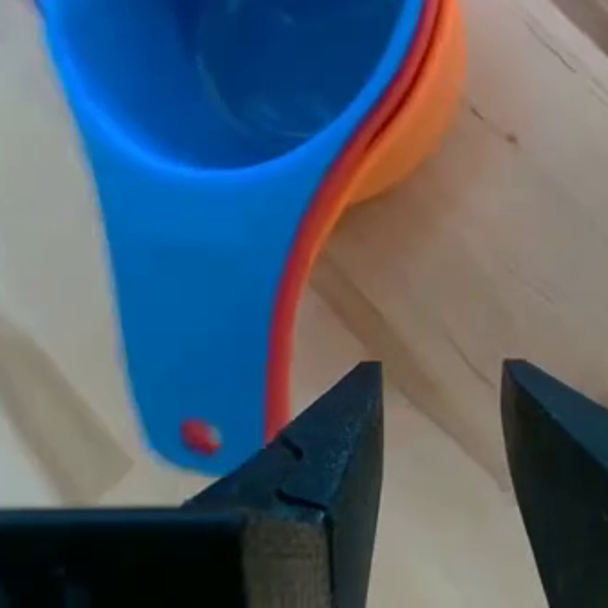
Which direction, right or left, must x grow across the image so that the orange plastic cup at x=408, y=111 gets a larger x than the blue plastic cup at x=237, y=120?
right
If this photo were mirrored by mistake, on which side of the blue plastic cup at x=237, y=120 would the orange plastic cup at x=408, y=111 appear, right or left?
left
